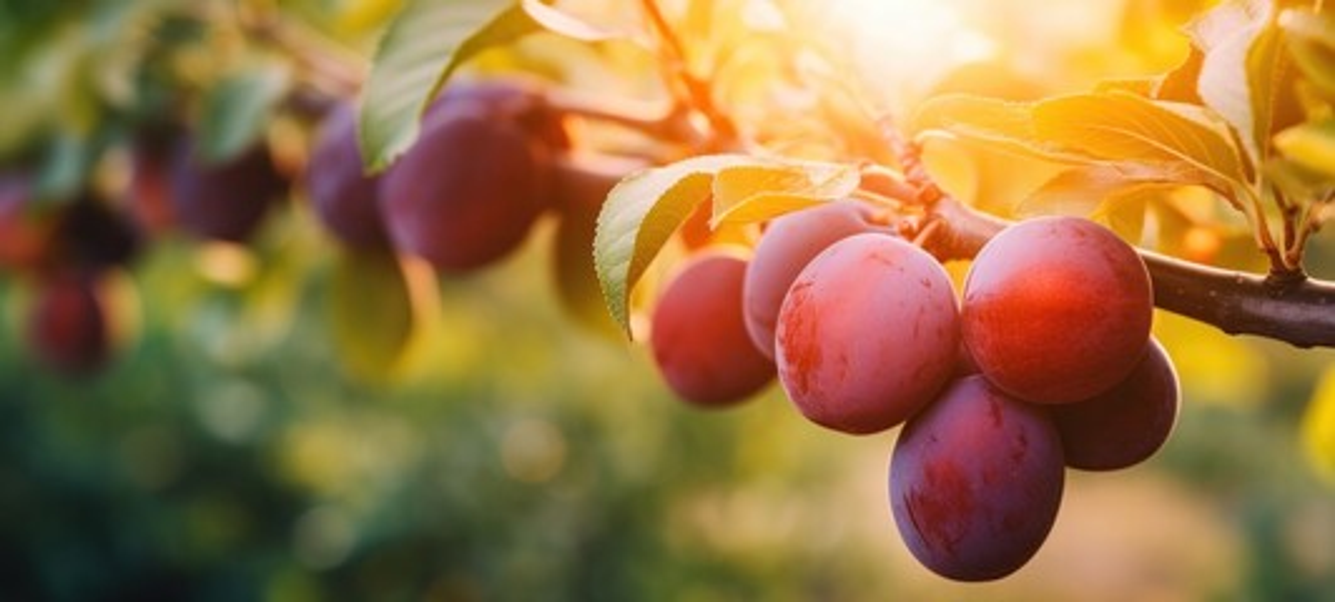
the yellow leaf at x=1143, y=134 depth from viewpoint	522 mm
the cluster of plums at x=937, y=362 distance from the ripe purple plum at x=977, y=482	32 mm
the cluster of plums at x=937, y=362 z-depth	527 mm
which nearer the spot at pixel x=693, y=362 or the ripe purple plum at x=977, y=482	the ripe purple plum at x=977, y=482
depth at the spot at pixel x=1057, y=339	503 mm
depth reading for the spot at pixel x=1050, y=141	540 mm
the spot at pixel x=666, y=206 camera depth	526 mm
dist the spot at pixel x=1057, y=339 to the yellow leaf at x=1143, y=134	60 mm
